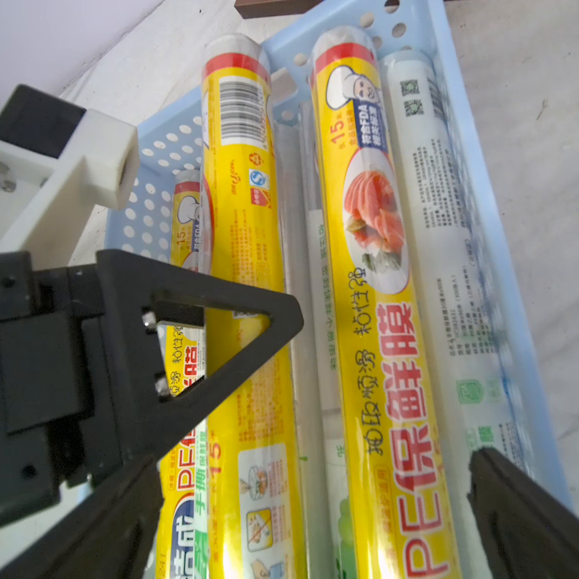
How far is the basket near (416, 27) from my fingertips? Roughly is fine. Approximately 22 centimetres.
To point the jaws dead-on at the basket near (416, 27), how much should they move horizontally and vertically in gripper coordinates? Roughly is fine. Right by 6 centimetres, up by 13 centimetres.
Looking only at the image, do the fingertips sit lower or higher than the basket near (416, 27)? Lower.
